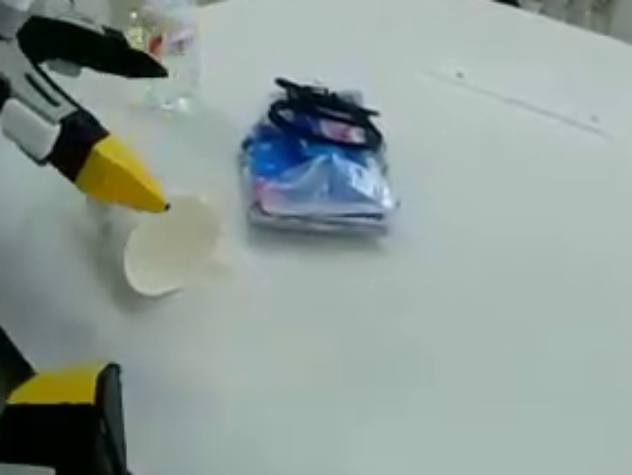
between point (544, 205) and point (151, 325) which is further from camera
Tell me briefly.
My answer is point (544, 205).

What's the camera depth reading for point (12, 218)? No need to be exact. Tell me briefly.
Maybe 34 centimeters.

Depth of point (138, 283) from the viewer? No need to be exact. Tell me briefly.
The depth is 28 centimeters.

